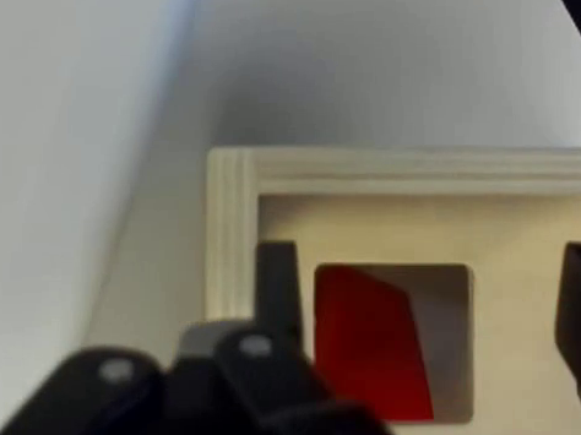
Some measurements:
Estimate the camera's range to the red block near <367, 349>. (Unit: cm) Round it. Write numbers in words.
twenty centimetres
